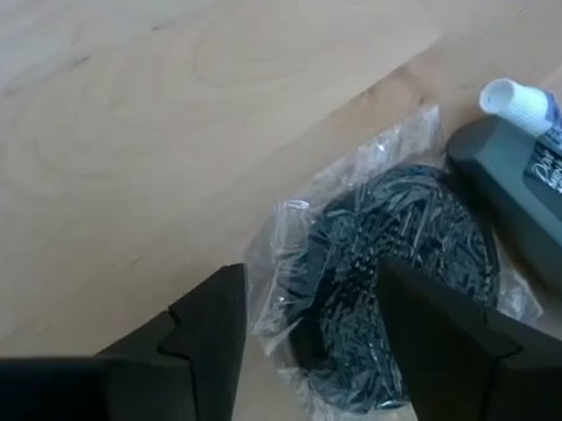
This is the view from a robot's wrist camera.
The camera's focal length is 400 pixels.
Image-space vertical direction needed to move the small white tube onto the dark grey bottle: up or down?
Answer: down
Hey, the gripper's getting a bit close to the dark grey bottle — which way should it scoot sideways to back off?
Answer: left
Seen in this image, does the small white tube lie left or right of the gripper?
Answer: right
